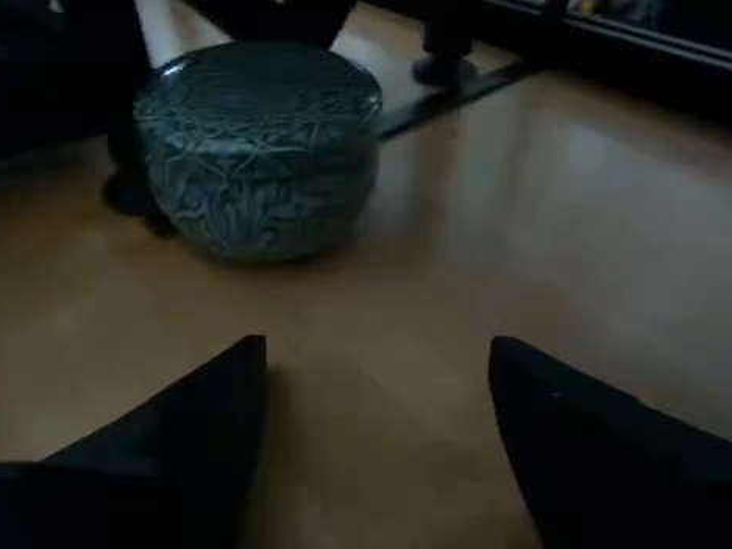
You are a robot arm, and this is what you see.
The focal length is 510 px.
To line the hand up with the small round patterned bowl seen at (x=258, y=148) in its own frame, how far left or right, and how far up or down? It's 1.1 inches to the left and 1.6 inches up.
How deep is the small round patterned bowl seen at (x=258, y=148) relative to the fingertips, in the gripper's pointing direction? Estimated 0.7 inches.
